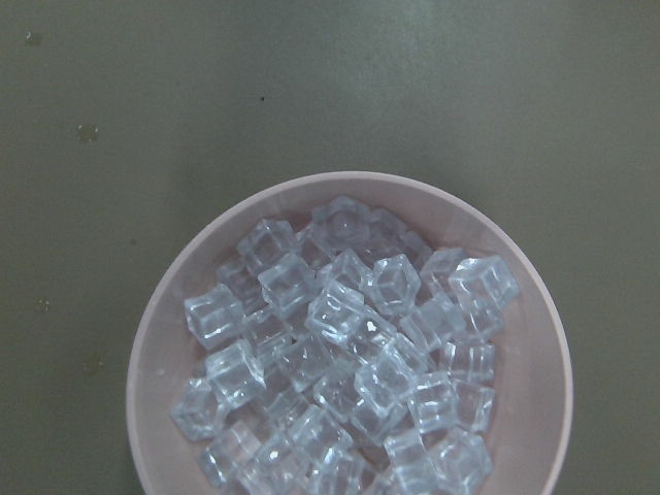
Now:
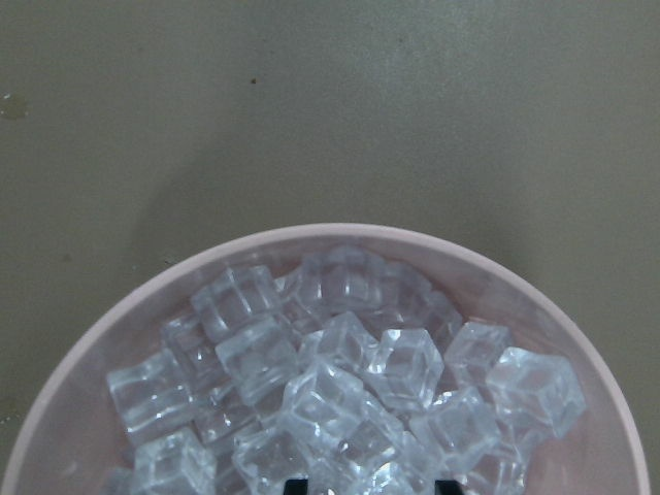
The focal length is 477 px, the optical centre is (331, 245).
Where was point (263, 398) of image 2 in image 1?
[293, 314]
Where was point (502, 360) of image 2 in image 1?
[459, 267]
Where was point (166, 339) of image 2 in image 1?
[220, 277]
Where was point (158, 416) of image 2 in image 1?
[222, 329]
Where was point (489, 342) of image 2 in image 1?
[450, 259]
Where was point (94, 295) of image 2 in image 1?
[155, 269]
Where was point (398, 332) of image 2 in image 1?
[385, 261]
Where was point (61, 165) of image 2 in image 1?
[124, 173]
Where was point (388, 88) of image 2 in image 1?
[362, 94]
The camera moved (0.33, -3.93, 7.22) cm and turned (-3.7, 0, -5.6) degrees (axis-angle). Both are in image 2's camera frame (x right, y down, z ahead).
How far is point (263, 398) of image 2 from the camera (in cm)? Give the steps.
Match in image 1: (293, 314)
Lens distortion: small
Without the rotation = (293, 314) rotated by (3.7, 0, 5.6) degrees = (288, 279)
Disparity in y = 279 - 398 = -119 px
Pixels from centre = 279 - 245 = 34 px
Depth = (focal length * move down - pixels from centre * move ahead) / disparity = (477 * (-3.93) - 34 * 7.22) / (-119) = (-1874.61 - 245.48) / (-119) = -2120.09 / (-119) = 17.8 cm
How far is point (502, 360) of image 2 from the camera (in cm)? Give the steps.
Match in image 1: (459, 267)
Lens distortion: small
Without the rotation = (459, 267) rotated by (3.7, 0, 5.6) degrees = (458, 249)
Disparity in y = 249 - 360 = -111 px
Pixels from centre = 249 - 245 = 4 px
Depth = (focal length * move down - pixels from centre * move ahead) / disparity = (477 * (-3.93) - 4 * 7.22) / (-111) = (-1874.61 - 28.88) / (-111) = -1903.49 / (-111) = 17.1 cm
